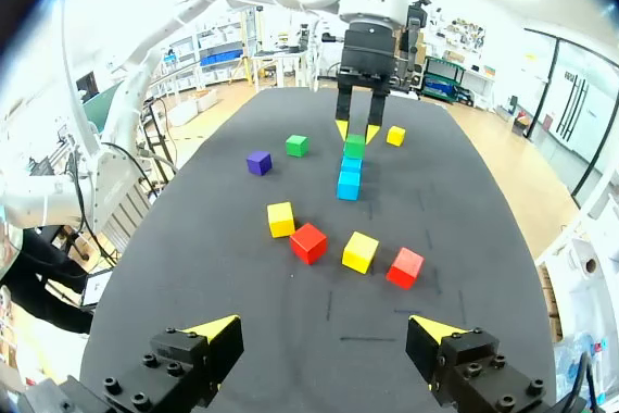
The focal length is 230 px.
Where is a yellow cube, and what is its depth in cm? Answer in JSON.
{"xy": [361, 249], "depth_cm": 24.7}
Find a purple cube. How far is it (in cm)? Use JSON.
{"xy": [259, 162], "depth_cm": 34.4}
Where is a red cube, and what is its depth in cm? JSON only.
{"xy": [404, 271], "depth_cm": 23.3}
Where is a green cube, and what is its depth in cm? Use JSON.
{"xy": [298, 144], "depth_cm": 38.2}
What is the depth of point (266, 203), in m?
0.326
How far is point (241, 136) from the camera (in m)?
0.457
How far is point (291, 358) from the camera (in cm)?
20.2
